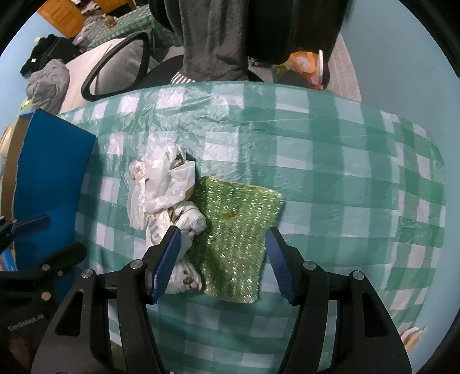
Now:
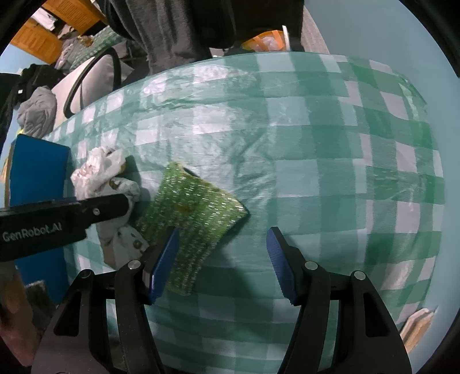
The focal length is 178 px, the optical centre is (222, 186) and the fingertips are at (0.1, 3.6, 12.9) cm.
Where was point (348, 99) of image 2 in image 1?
[396, 159]
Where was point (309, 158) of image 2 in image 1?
[366, 206]
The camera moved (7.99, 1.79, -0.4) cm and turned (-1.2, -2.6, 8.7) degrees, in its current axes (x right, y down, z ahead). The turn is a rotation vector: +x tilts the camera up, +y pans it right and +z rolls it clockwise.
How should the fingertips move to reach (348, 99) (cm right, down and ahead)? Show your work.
Match in image 1: (396, 159)
Lens distortion: too large to triangulate
Depth by eye ≈ 12.2 cm
Right of the camera ≈ 12.0 cm
Down from the camera ≈ -8.2 cm
From the fingertips = (right, down, depth) − fingertips = (12.0, -8.2, 12.2) − (0.1, 3.6, 12.9) = (11.9, -11.8, -0.7) cm
Between the fingers? no
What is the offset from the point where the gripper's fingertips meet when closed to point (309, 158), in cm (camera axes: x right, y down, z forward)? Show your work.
Match in image 1: (366, 206)
Lens distortion: too large to triangulate
Depth by eye ≈ 13.0 cm
Right of the camera ≈ 7.0 cm
Down from the camera ≈ -2.3 cm
From the fingertips = (right, down, depth) − fingertips = (7.0, -2.3, 13.0) − (0.1, 3.6, 12.9) = (6.9, -5.9, 0.1) cm
Between the fingers? no
